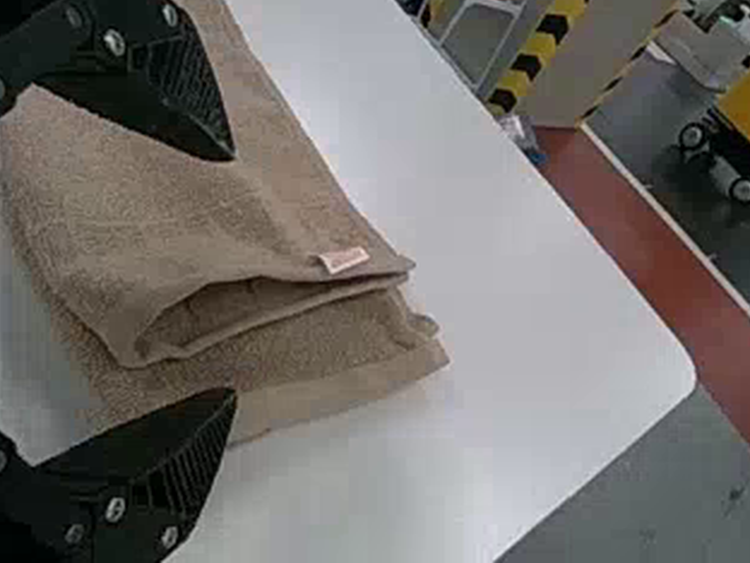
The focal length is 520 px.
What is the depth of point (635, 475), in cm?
157.1
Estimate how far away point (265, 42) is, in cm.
43.0
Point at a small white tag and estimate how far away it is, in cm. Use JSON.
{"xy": [337, 261], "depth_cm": 25.6}
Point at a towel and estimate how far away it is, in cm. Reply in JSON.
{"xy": [171, 244], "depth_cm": 24.7}
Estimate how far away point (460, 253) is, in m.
0.381
